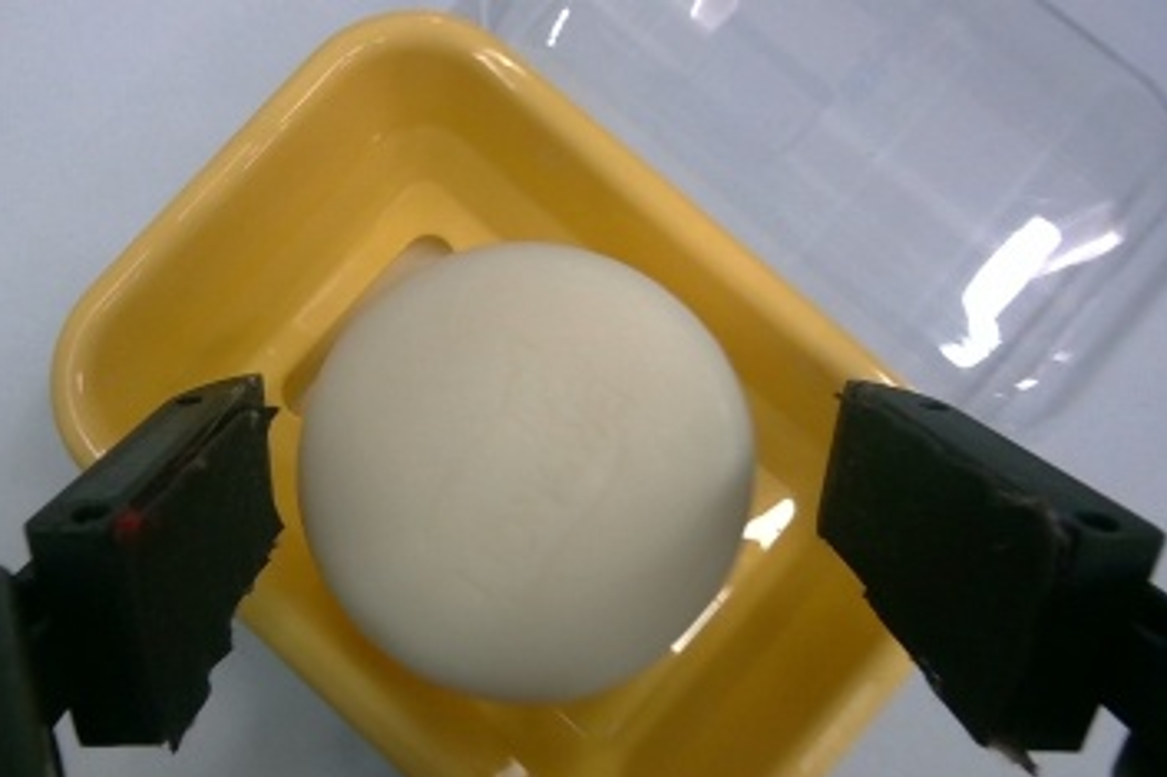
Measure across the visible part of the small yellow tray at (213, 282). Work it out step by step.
Actual size: about 12.6 cm
Opposite edges: (212, 159), (836, 754)
Size in the image = sqrt((836 - 212)^2 + (754 - 159)^2) = 862 px
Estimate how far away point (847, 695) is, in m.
0.102
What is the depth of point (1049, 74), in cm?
14.8
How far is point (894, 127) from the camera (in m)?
0.147
